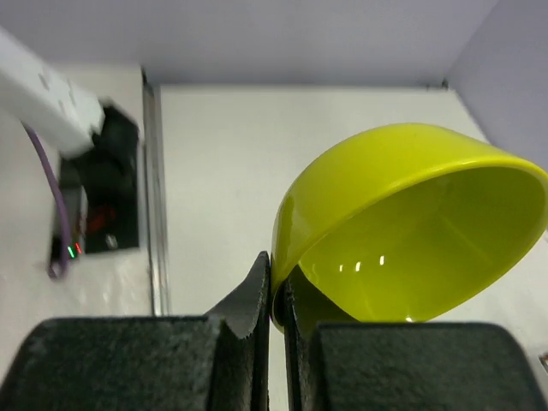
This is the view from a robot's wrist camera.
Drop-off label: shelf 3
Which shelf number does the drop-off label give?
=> Shelf 3
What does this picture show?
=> A dark two-fingered gripper holds a yellow-green bowl by its rim above a pale surface, with a blurry white arm and a purple cable at the left.
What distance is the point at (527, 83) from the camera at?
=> 68 cm
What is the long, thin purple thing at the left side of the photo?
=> It looks like a cable.
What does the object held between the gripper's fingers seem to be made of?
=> It seems to be made of smooth, shiny plastic.
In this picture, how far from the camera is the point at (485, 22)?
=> 75 cm
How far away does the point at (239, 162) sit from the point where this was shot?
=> 58 cm
